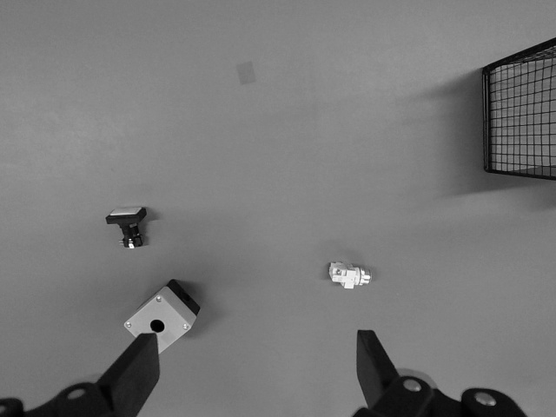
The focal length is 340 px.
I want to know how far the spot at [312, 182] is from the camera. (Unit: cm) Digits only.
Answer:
52.3
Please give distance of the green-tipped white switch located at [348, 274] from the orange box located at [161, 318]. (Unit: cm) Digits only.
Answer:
28.9
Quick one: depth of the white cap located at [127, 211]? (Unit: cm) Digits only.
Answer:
50.9
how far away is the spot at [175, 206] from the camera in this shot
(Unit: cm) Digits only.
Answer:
53.0
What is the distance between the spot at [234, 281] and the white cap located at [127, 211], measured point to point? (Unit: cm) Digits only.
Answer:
20.0
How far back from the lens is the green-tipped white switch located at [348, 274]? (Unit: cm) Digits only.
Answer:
51.7
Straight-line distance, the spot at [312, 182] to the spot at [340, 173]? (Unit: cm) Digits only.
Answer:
4.5
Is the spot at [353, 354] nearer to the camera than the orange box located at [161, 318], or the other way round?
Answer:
orange box located at [161, 318]
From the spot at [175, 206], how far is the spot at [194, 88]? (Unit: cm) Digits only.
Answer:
18.1
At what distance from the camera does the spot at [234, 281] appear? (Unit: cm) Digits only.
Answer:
55.7
